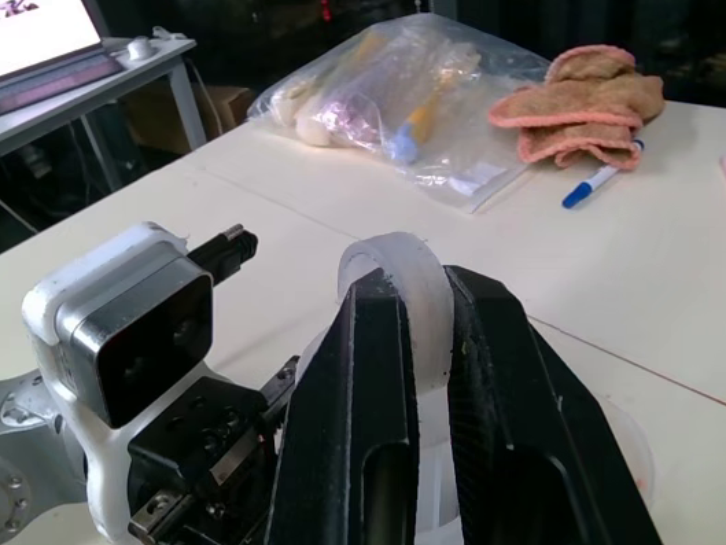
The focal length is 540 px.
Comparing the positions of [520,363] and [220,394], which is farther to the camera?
[220,394]

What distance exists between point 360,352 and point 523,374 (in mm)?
20

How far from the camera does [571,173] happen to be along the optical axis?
556 mm

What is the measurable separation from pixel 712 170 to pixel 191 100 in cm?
132.0

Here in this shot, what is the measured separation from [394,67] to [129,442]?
63.9 centimetres

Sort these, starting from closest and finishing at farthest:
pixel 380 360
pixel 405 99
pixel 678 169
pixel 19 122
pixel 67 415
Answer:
pixel 380 360 → pixel 67 415 → pixel 678 169 → pixel 405 99 → pixel 19 122

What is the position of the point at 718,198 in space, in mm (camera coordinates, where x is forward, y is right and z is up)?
(485, 310, 65)

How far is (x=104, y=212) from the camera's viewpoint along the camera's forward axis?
673 millimetres

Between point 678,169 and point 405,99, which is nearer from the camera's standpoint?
point 678,169

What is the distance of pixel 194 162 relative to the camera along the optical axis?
0.734m

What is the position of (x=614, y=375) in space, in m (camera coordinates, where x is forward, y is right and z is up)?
(0.362, 0.163, -0.067)

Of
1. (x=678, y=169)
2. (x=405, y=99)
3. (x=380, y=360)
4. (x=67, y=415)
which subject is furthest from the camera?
(x=405, y=99)

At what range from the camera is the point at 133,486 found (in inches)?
6.42

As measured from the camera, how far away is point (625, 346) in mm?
379

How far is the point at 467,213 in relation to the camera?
1.754 ft

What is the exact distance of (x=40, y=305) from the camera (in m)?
0.131

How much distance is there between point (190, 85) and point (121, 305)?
149.4 cm

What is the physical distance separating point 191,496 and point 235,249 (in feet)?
0.276

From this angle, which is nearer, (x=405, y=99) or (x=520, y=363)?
(x=520, y=363)

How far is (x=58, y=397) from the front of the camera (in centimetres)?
15.1

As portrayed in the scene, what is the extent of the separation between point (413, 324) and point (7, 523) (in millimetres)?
223

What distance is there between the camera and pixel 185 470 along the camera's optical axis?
0.494ft

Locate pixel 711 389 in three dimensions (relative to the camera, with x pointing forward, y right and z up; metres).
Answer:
(0.342, 0.212, -0.071)
